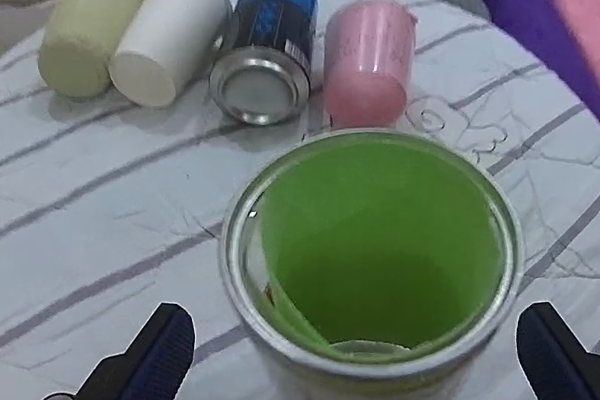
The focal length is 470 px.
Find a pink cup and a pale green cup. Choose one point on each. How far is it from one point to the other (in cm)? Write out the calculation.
Pink cup: pixel (367, 60), depth ~ 27.9 cm
Pale green cup: pixel (89, 39), depth ~ 27.1 cm
Difference in the image plane ~ 18.8 cm
Depth difference = 27.9 - 27.1 = 0.8 cm
Distance = sqrt(difference in the image plane**2 + depth difference**2) = sqrt(18.8**2 + 0.8**2) = 18.8 cm
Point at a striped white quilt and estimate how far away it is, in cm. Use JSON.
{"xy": [58, 212], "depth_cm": 23.6}
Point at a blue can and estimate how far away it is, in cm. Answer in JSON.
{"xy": [267, 53], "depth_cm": 26.6}
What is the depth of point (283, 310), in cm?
9.3
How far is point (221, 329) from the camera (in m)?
0.209
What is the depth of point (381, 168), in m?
0.125
